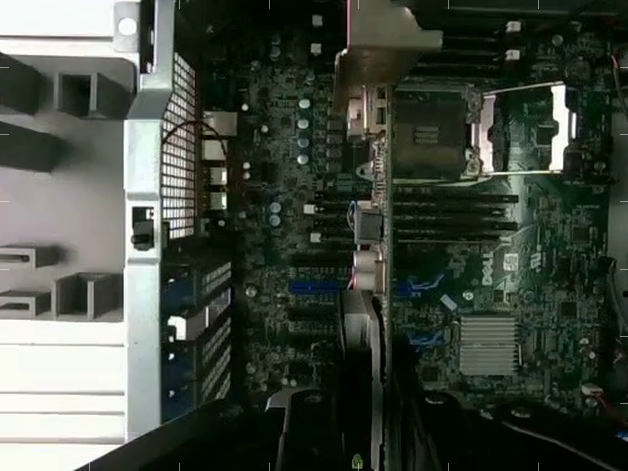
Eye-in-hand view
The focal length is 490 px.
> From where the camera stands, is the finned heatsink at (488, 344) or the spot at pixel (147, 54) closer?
The spot at pixel (147, 54).
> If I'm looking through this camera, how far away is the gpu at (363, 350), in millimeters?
141 millimeters.
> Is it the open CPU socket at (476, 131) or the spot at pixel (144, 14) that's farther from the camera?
The open CPU socket at (476, 131).
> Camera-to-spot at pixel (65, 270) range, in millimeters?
394 millimeters.
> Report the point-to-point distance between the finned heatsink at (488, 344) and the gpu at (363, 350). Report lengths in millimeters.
260 millimeters.
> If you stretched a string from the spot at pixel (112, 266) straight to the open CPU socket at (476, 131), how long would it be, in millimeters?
297 millimeters.
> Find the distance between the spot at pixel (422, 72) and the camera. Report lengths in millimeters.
361 millimeters.
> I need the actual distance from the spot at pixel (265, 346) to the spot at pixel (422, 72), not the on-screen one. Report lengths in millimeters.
239 millimeters.
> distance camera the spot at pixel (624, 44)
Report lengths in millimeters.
369 millimeters.
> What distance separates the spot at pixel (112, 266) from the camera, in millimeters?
392 millimeters.
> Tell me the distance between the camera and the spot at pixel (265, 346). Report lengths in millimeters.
379 millimeters.
